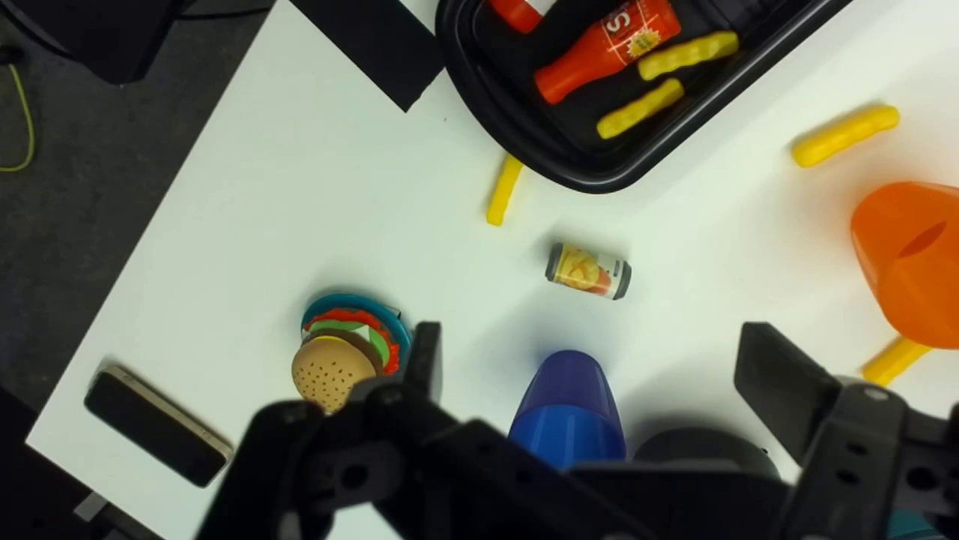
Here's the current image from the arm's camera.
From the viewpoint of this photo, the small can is 363mm away.
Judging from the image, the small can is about 55mm long.
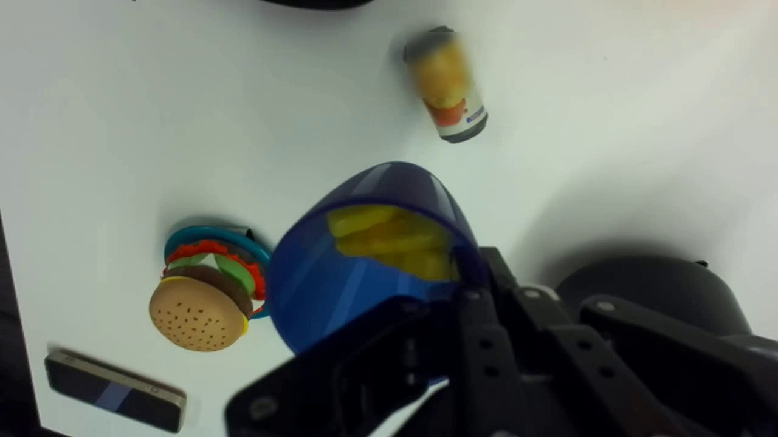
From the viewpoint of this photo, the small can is 209mm away.
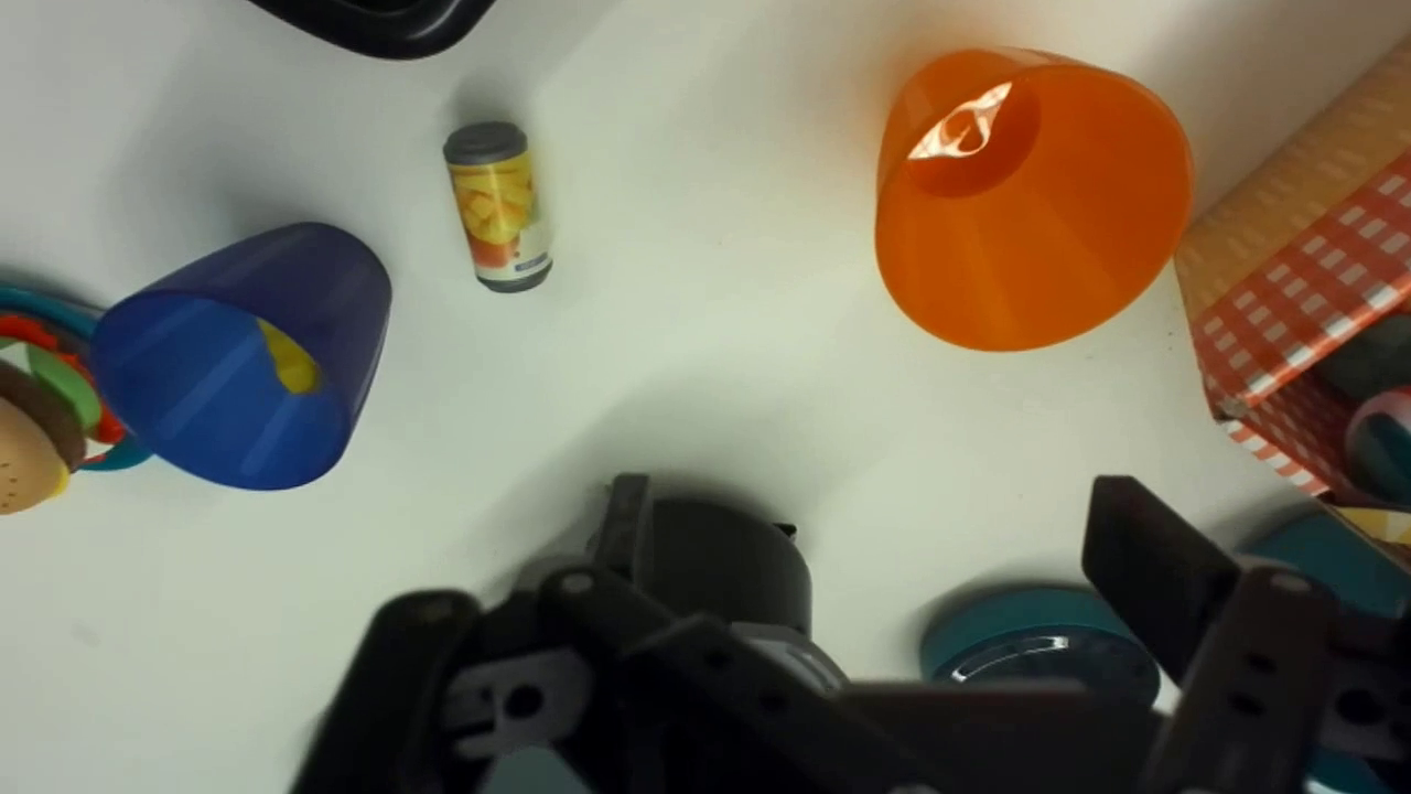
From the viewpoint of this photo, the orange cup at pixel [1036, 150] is 258mm away.
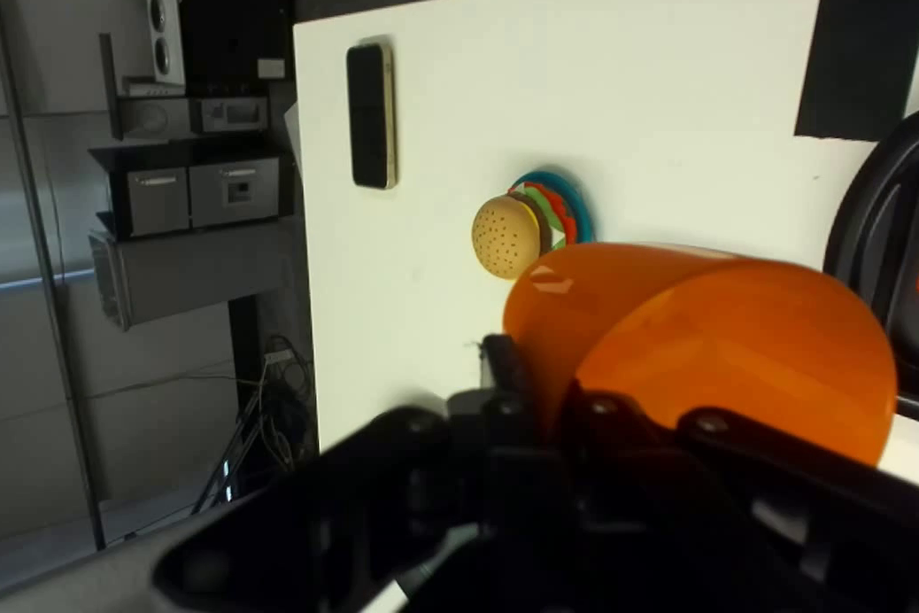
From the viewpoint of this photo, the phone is 659mm away.
